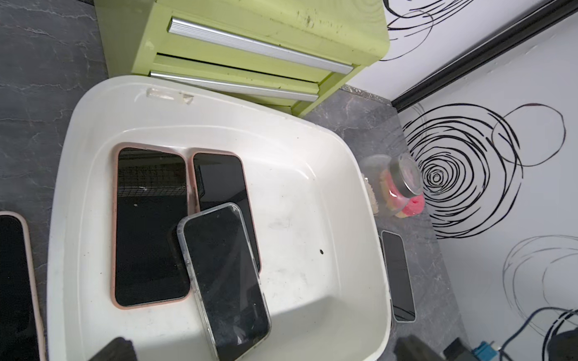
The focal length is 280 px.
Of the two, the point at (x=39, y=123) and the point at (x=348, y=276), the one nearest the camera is the point at (x=39, y=123).
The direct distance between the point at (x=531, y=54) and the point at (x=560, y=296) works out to 458 millimetres.
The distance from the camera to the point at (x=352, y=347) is 308 millimetres.
